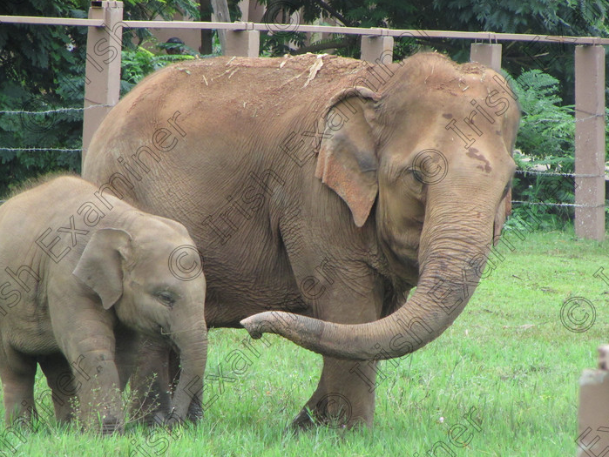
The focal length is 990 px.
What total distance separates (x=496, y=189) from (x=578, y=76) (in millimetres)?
8766

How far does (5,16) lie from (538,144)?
26.9 ft

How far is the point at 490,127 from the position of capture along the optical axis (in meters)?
5.08

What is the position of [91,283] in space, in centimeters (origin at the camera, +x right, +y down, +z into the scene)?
(-115, 30, 537)

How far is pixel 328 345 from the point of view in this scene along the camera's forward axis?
15.5 ft

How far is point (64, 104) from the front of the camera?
13954mm

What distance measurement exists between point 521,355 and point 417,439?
8.80 ft

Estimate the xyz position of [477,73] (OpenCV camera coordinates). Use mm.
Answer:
(925, -832, 5297)

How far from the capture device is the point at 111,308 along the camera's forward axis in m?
5.55

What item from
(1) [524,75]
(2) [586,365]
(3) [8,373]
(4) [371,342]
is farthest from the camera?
(1) [524,75]

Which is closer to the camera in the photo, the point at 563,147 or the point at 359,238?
the point at 359,238

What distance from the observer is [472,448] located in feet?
17.2

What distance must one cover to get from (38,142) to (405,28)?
6.59m

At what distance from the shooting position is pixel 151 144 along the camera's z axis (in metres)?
6.01

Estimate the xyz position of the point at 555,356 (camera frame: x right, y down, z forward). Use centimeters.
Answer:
(200, 102, 782)

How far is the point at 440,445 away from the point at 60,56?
34.2ft

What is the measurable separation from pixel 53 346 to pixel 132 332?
470 mm

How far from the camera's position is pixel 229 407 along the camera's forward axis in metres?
6.16

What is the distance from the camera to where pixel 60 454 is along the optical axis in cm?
471

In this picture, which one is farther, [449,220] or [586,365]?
[586,365]

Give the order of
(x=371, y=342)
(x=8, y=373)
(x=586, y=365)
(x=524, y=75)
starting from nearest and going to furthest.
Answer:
(x=371, y=342) < (x=8, y=373) < (x=586, y=365) < (x=524, y=75)

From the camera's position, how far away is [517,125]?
5477 millimetres
